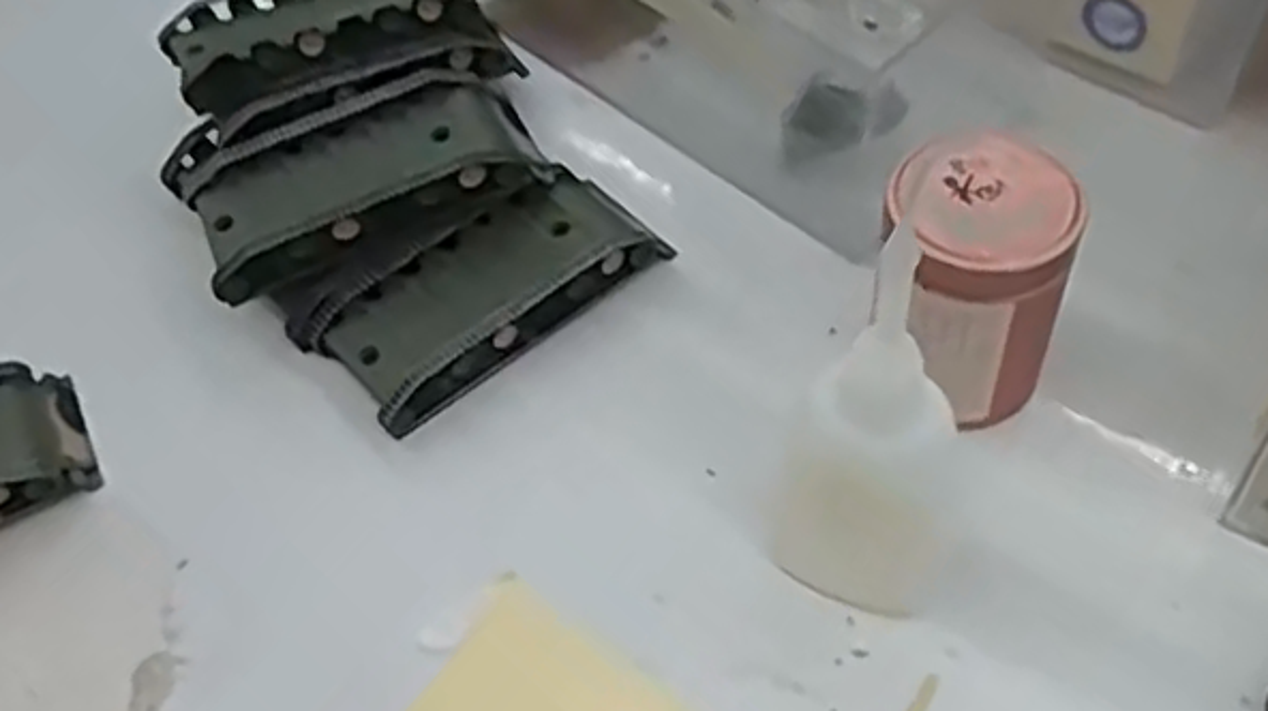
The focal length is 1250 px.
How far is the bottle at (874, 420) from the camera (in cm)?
27.3
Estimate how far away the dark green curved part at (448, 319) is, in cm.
35.5
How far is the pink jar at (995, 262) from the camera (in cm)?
31.0
